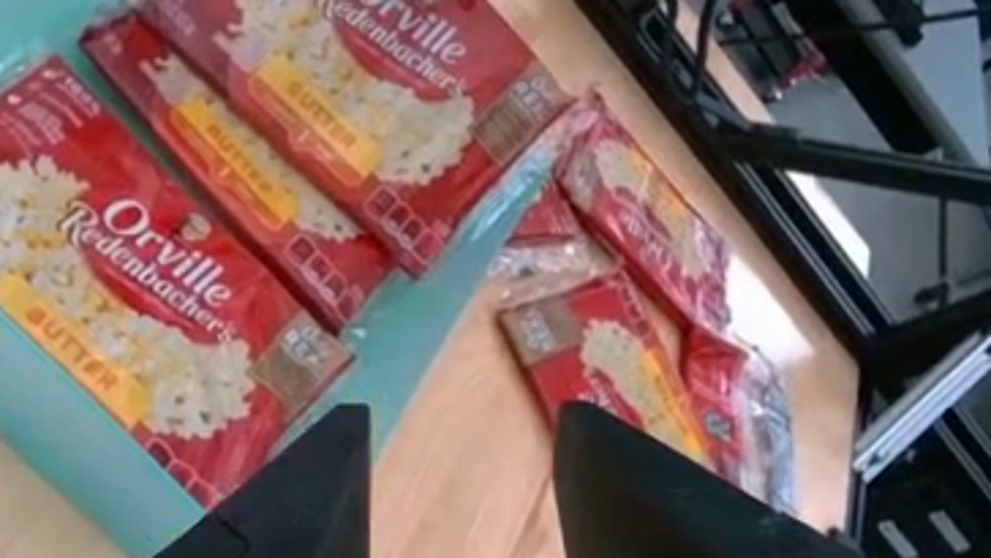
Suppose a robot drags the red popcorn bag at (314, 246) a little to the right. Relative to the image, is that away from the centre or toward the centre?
Toward the centre.

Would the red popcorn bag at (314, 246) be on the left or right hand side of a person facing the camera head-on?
Right.

